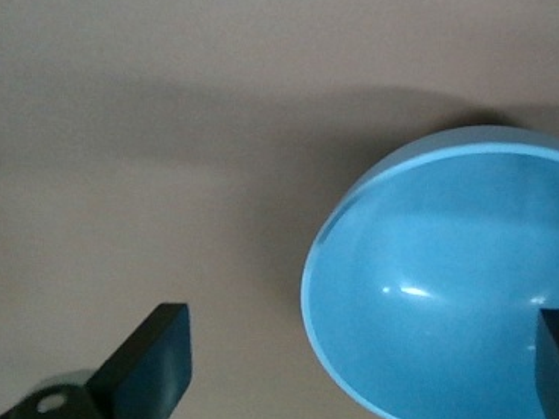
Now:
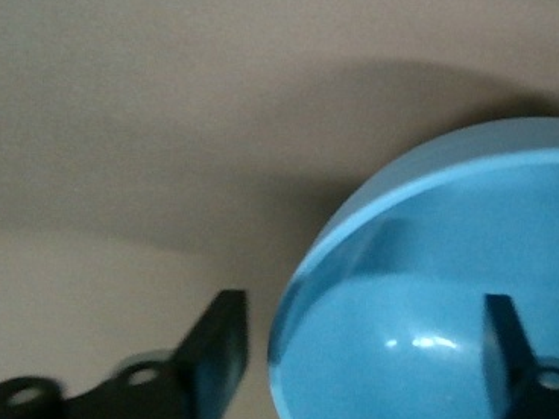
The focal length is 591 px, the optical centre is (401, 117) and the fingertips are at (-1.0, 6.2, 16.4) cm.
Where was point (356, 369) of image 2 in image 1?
[360, 309]
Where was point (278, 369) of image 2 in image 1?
[306, 299]
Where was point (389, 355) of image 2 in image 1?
[385, 299]
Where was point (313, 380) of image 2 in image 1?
[330, 314]
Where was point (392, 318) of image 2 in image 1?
[387, 269]
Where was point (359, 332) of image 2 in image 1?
[363, 279]
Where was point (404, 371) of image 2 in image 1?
[395, 312]
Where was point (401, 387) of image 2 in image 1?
[393, 325]
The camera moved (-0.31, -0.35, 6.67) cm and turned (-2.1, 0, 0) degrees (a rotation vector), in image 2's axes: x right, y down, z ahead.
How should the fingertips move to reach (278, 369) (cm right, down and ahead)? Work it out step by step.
Same point in image 1: (306, 299)
Lens distortion: small
With the camera's turn undone = (306, 299) rotated by (2.1, 0, 0) degrees = (307, 276)
Parallax in y = 276 - 369 = -93 px
Pixels from centre = 276 - 117 = 159 px
Depth = (focal length * move down - pixels from centre * move ahead) / parallax = (591 * (-0.35) - 159 * 6.67) / (-93) = (-206.85 - 1060.53) / (-93) = -1267.38 / (-93) = 13.6 cm
Right of the camera = (x - centre x) * depth / focal length = (278 - 401) * 13.6 / 591 = -2.8 cm
Down from the camera = (y - centre y) * depth / focal length = (369 - 117) * 13.6 / 591 = 5.8 cm
Offset = (right, down, depth) - fingertips = (-2.8, 5.8, 13.6) - (-1.0, 6.2, 16.4) = (-1.8, -0.4, -2.8) cm
Between the fingers? maybe
